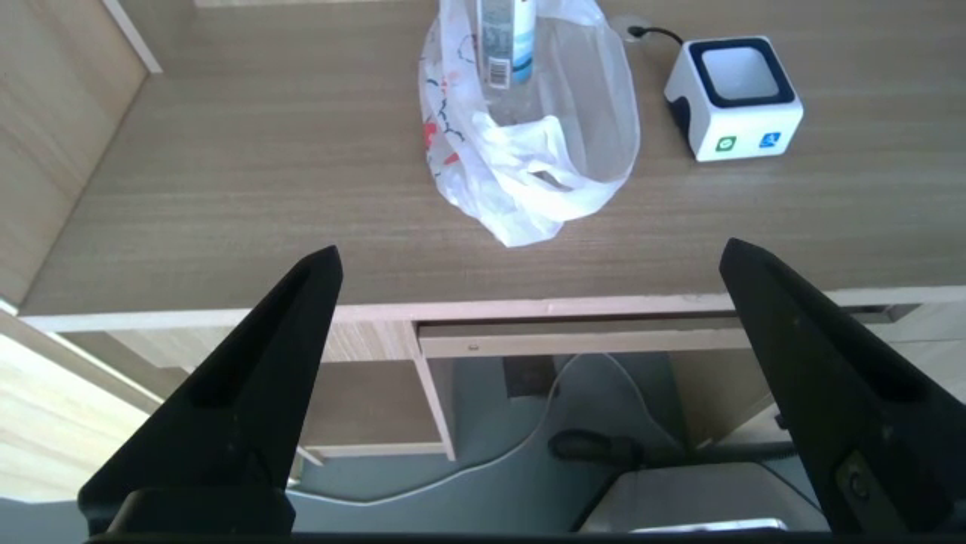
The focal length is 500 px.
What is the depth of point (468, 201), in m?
0.430
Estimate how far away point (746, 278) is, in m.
0.118
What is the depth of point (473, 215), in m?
0.435
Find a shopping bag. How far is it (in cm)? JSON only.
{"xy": [529, 129], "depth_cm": 33.9}
